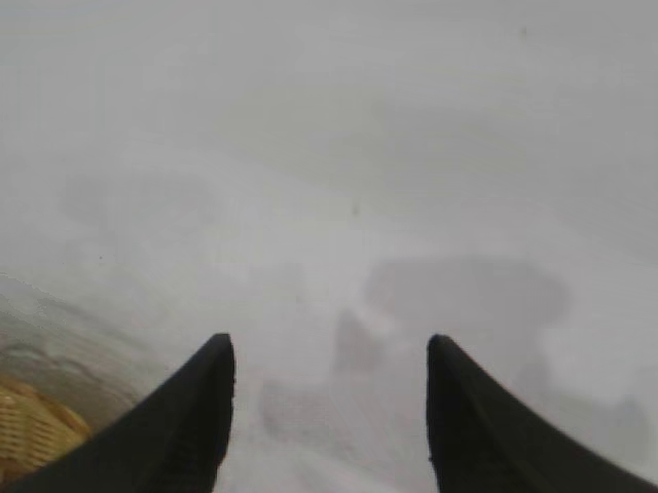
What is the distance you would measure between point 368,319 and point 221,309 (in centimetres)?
8.1

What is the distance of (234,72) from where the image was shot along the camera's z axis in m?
0.32

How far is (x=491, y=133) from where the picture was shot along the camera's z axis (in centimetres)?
27.0

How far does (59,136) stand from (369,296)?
0.736 feet

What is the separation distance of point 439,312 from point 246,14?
0.695 feet

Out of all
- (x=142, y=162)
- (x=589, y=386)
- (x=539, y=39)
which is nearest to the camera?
(x=589, y=386)

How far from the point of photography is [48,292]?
314 mm

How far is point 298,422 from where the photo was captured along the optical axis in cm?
26.4

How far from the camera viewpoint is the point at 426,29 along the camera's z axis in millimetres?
291

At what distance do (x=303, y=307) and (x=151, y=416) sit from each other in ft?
0.63

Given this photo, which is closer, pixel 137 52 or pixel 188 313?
pixel 188 313

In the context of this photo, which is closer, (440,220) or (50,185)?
(440,220)

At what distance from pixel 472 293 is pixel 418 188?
60mm

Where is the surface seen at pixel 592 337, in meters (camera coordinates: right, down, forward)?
(0.117, 0.046, 0.239)

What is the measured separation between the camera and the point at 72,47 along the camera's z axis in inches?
13.81

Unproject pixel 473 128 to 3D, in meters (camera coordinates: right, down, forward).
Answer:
(0.073, -0.055, 0.272)

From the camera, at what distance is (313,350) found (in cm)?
26.9

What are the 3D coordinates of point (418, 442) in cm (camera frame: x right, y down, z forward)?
(4.0, 9.7, 24.8)

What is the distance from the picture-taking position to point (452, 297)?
25.8 centimetres

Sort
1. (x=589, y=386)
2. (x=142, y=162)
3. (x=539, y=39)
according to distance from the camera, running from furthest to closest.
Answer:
1. (x=142, y=162)
2. (x=539, y=39)
3. (x=589, y=386)

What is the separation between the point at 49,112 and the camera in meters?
0.34

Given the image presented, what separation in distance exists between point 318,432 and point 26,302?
0.19 metres

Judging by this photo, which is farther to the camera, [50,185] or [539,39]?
[50,185]
